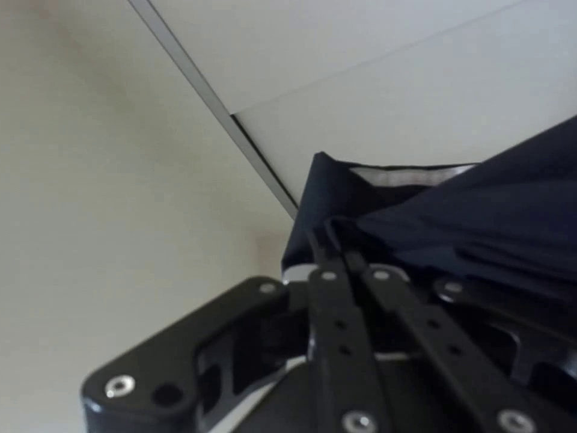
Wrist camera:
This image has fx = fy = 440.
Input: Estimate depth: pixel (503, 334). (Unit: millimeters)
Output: 113 mm.
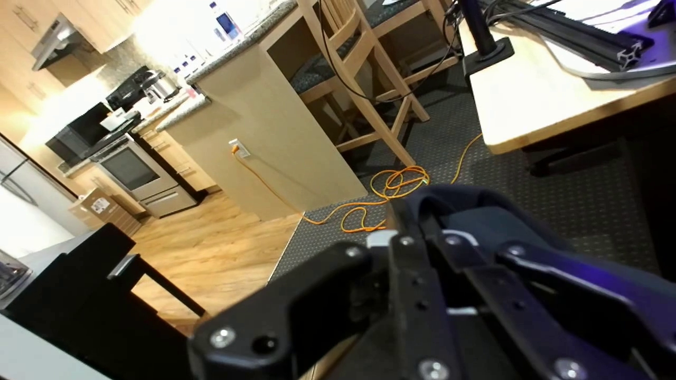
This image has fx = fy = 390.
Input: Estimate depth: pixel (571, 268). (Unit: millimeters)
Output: 112 mm.
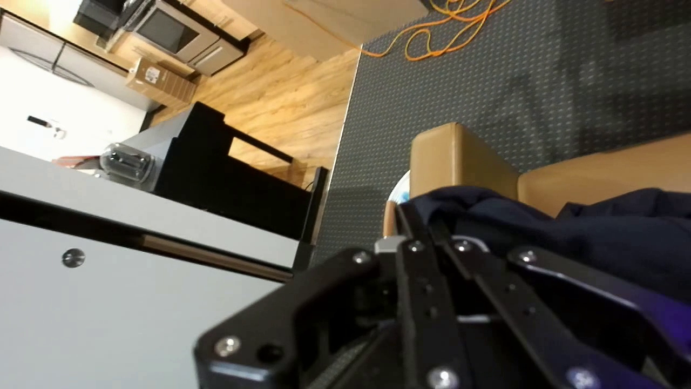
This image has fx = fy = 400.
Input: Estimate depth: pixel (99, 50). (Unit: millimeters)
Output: 2834 mm.
